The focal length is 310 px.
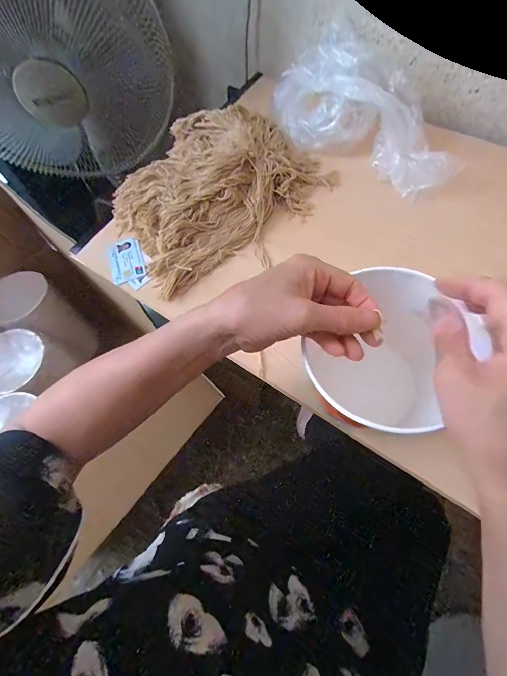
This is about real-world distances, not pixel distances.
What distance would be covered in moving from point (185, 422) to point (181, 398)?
2.28 inches

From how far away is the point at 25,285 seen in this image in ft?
2.92

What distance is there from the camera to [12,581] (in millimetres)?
214

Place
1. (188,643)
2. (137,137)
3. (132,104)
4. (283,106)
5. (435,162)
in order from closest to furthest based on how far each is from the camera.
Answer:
(188,643) < (435,162) < (283,106) < (132,104) < (137,137)

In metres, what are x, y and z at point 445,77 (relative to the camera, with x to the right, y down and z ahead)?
(0.342, -0.464, 0.558)

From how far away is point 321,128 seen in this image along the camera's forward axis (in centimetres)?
54.7

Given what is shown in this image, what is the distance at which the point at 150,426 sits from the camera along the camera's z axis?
0.69 meters

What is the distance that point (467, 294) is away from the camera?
22.0cm

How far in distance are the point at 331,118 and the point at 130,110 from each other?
1.627ft

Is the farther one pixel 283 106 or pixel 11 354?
pixel 11 354

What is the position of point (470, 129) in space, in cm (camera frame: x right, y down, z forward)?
(41.0, -39.5, 59.2)

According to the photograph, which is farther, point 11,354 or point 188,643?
point 11,354

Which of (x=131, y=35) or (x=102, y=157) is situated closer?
(x=131, y=35)

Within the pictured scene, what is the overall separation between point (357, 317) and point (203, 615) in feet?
0.90

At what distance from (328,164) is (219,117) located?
0.21m

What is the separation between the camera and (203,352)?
25.7 centimetres

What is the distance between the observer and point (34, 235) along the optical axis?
0.88m

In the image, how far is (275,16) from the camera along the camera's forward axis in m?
0.64

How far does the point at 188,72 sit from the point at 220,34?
0.11 m

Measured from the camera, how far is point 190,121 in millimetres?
576

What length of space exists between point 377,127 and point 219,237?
33.5cm

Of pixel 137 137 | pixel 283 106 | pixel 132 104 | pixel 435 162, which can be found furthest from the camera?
pixel 137 137

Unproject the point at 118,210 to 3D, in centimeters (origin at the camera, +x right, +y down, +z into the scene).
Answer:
(-23.4, -22.0, 54.2)
